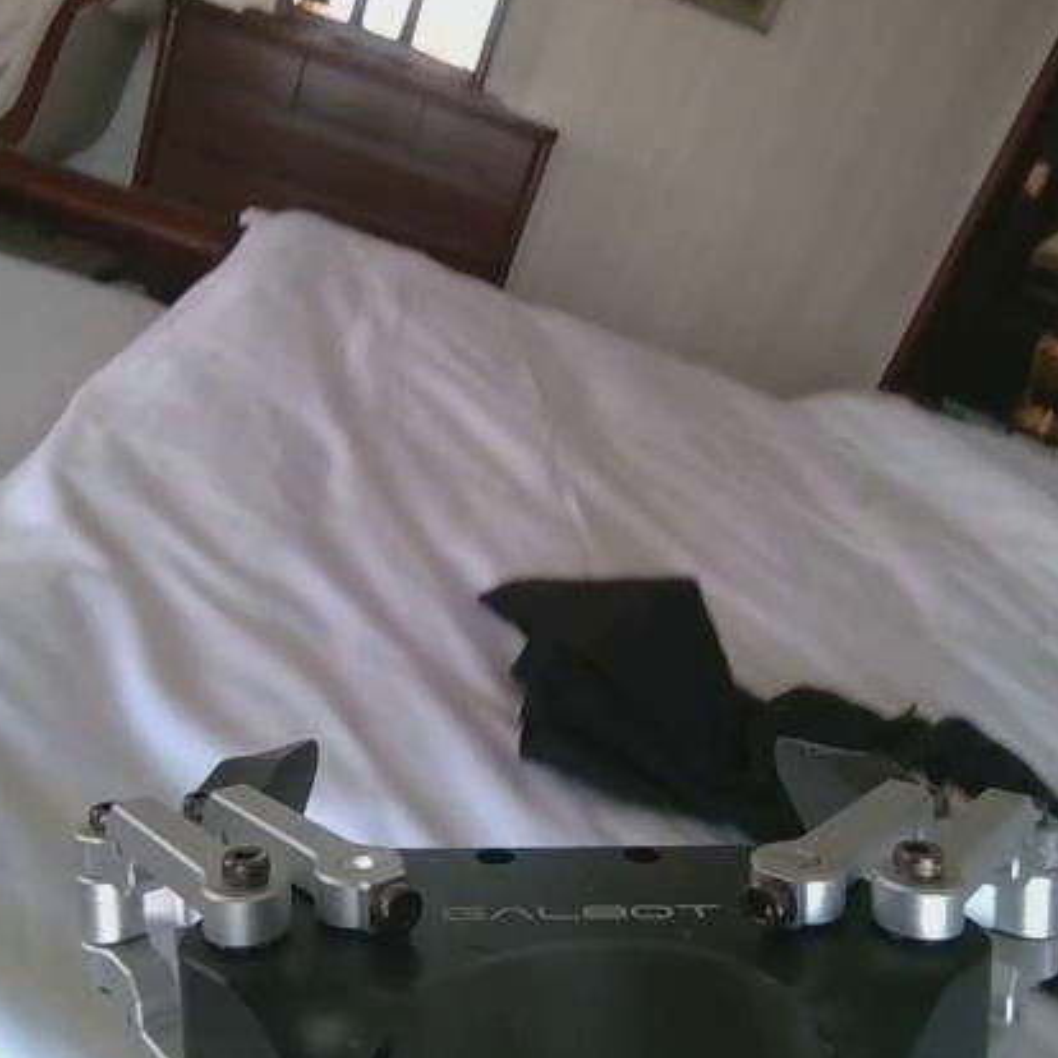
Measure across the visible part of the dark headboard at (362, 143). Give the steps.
True size ~ 112.5 cm
Endpoints: (155, 94), (537, 185)
Size in the image = sqrt((537 - 155)**2 + (185 - 94)**2) = 393 px
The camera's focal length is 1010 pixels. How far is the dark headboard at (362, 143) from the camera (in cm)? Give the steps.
Depth = focal length * true size / size in the image = 1010 * 112.5 / 393 = 289.1 cm
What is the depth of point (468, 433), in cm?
94.4
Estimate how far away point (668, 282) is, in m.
3.63
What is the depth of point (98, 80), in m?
2.84
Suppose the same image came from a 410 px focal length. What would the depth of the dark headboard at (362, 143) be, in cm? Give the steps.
Depth = focal length * true size / size in the image = 410 * 112.5 / 393 = 117.4 cm
